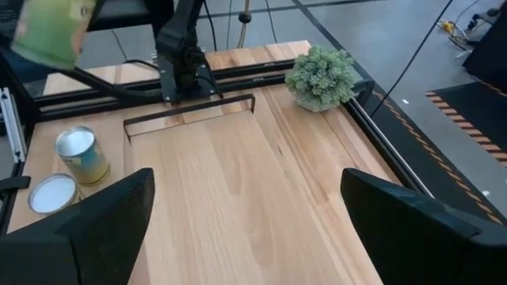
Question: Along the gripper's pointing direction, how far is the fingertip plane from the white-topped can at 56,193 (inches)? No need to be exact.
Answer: ~10 inches.

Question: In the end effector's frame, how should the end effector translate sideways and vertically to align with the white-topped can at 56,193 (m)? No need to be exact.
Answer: 0.27 meters left, 0.18 meters down.

